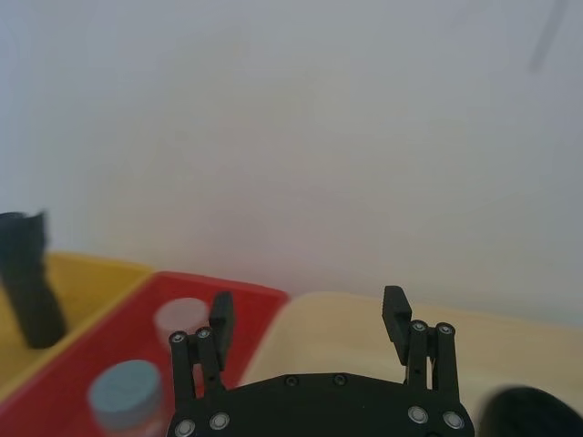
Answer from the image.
Along the camera's viewing axis, pixel 233,34 is 0.335 m out.
The estimated distance from pixel 131,393 to pixel 156,57 is 0.315 m.
Seen from the camera, pixel 494,155 lies at a depth of 0.332 m.
Measured from the camera, the closer of pixel 136,157 and pixel 131,393 is pixel 131,393.
The z-distance from the camera to pixel 304,345 is 0.387 m.
Pixel 156,57 has a depth from the camera of 0.369 m.
A straight line from pixel 136,157 to pixel 304,345 would be 0.297 m long.
